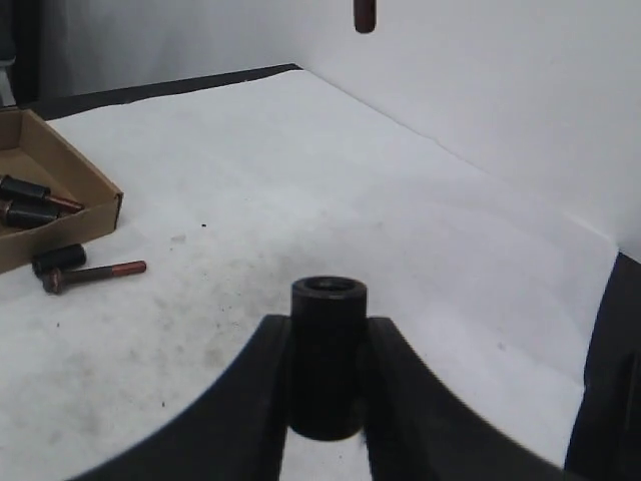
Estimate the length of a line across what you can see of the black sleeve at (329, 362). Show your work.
Real size ~ 3.7 cm
Endpoints: (329, 276), (329, 440)
Size in the image = 440 - 276 = 164 px
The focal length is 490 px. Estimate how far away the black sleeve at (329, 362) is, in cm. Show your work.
Depth = focal length * real size / size in the image = 490 * 3.7 / 164 = 11.1 cm
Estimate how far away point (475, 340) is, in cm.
46.0
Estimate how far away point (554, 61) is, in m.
0.67
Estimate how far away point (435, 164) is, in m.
0.75
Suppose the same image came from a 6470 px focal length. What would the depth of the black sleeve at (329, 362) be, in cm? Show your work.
Depth = focal length * real size / size in the image = 6470 * 3.7 / 164 = 146.0 cm
